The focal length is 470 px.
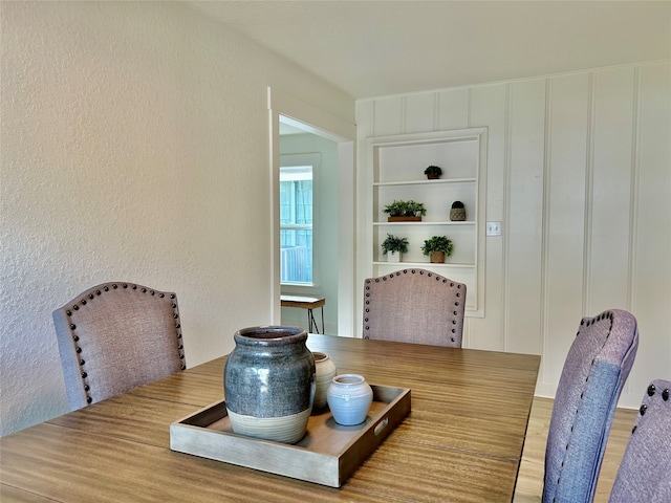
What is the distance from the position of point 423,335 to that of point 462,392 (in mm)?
749

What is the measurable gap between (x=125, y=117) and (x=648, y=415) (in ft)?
6.62

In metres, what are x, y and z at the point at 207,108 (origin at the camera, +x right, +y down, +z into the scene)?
(-0.65, -0.73, 2.40)

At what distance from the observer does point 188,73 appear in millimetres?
2285

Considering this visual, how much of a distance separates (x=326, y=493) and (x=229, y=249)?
195cm

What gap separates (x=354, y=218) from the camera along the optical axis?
4.01 metres

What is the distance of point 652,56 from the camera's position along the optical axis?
9.69 feet

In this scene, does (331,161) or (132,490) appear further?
(331,161)

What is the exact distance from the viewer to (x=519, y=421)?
3.48 feet

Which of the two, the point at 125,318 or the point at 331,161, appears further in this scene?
the point at 331,161

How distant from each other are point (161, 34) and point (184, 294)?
47.4 inches

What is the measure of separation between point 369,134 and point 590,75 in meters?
1.64

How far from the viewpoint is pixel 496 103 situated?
3504 millimetres

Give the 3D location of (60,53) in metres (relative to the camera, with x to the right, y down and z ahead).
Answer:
(-0.99, -0.71, 1.70)

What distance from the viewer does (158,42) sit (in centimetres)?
213

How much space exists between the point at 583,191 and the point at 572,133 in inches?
16.1

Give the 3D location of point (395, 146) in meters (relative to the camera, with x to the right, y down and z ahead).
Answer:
(0.50, -0.88, 3.95)

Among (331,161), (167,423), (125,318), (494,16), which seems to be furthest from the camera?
(331,161)

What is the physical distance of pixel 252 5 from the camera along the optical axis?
2258mm

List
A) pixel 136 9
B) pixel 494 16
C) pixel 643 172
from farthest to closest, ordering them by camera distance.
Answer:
1. pixel 643 172
2. pixel 494 16
3. pixel 136 9

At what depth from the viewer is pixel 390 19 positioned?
2.40m

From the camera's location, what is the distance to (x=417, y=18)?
240 centimetres

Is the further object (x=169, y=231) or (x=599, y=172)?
(x=599, y=172)
